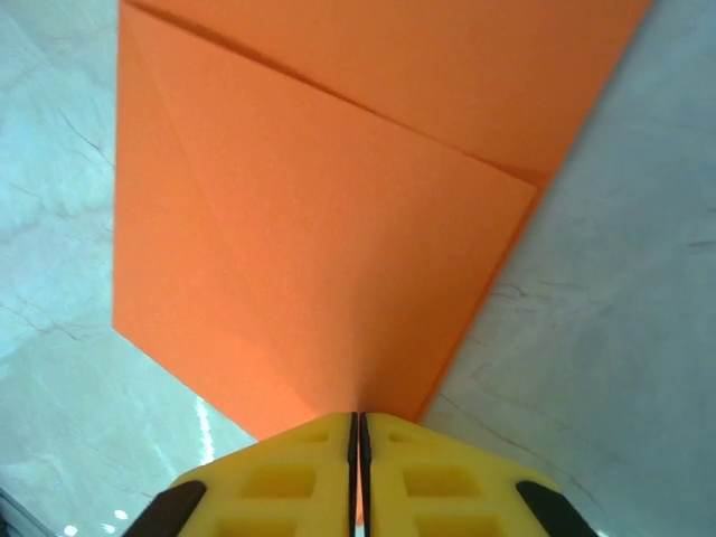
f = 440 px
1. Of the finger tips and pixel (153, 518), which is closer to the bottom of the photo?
pixel (153, 518)
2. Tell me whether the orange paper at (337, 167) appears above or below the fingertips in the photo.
above
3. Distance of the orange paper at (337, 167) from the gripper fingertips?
5.6 cm
